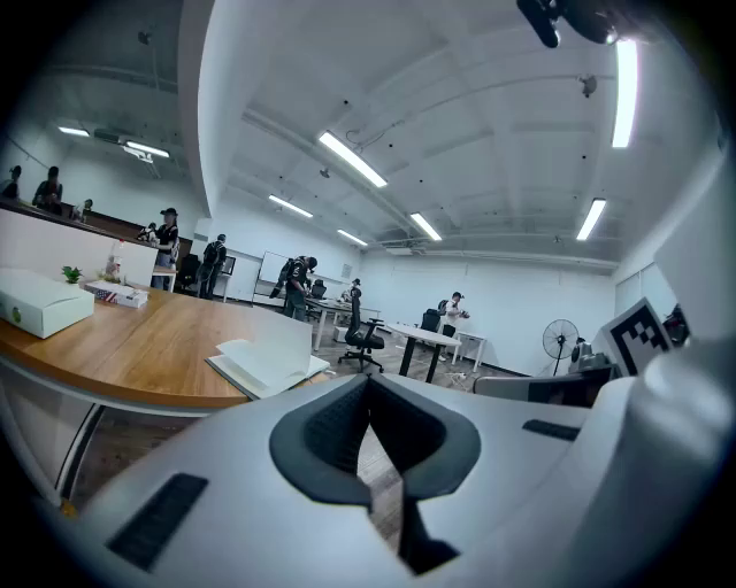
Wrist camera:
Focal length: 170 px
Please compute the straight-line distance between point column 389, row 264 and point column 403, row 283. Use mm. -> Roughly 934 millimeters
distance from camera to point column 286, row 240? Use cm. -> Roughly 494.5 centimeters
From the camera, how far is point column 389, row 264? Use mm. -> Roughly 6059 millimeters
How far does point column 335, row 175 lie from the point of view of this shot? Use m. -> Roughly 3.135 meters
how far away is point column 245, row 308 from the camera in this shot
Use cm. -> Roughly 99.3 centimeters
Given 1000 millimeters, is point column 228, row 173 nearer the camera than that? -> No
